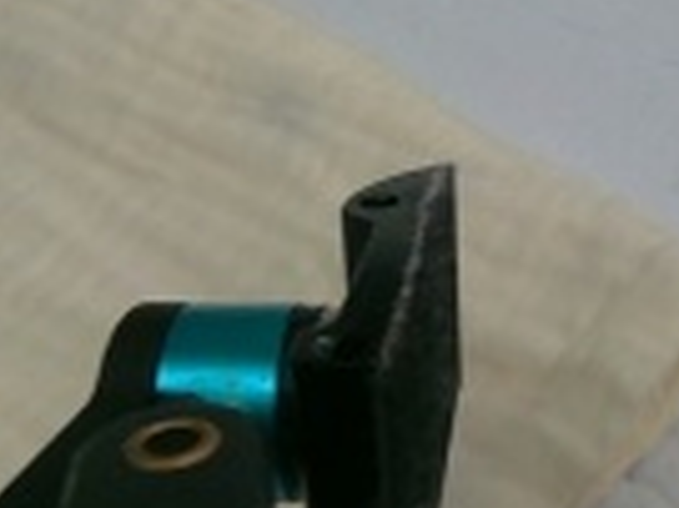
Work out how far pixel <289, 259> is from the camera's viewpoint. [centimetres] Tell me briefly.
Answer: About 17.3 cm.
Work out how far pixel <118, 32> is from the camera's viewpoint. [centimetres] Tell me briefly.
Answer: About 19.8 cm.
Work out how far pixel <641, 324> is from the camera's viewpoint. [centimetres] Tell me briefly.
Answer: About 14.5 cm.
Work out how far pixel <354, 93> is from the camera's viewpoint. [centimetres] Tell me briefly.
Answer: About 17.7 cm.
Work out how far pixel <294, 148> is from the camera's viewpoint. [centimetres] Tell me briefly.
Answer: About 17.8 cm.
Work out how far pixel <394, 148> is from the camera's viewpoint. [centimetres] Tell me briefly.
Answer: About 17.1 cm.
distance camera pixel <560, 77>
[centimetres] Tell me briefly.
Answer: Looks like 19.8 cm.
